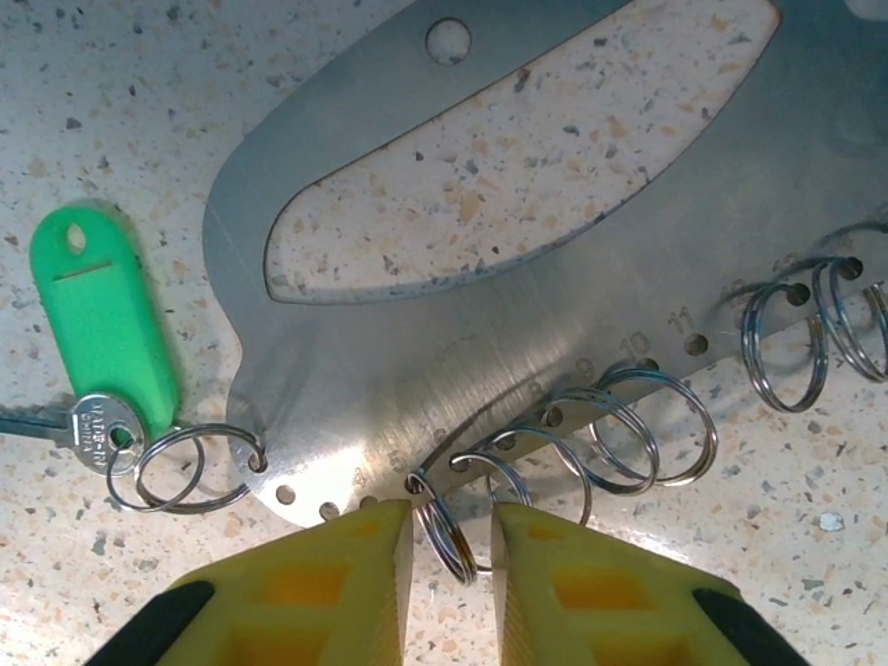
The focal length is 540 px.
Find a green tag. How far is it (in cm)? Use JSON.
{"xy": [85, 262], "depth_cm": 10.5}
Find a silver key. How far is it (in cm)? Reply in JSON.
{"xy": [100, 423], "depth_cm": 10.8}
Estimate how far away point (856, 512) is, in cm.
10.6
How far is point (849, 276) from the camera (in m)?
0.10
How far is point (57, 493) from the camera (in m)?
0.12
